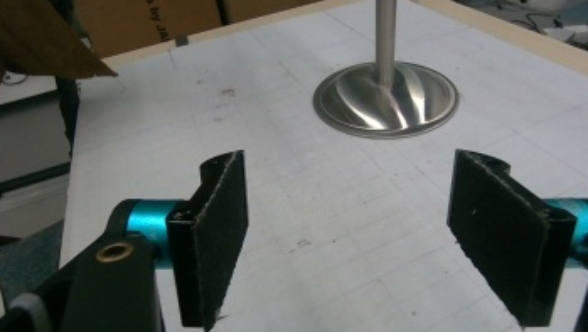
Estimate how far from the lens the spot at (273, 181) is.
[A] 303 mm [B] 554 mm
A
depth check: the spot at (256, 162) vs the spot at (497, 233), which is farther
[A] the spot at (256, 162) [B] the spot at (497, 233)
A
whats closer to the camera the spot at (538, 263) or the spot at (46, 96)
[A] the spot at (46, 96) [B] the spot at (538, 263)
B
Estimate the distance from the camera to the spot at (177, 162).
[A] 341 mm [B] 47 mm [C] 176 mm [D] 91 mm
A
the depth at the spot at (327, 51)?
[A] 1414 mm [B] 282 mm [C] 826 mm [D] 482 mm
D
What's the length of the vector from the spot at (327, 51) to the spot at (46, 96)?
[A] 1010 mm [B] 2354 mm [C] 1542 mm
B
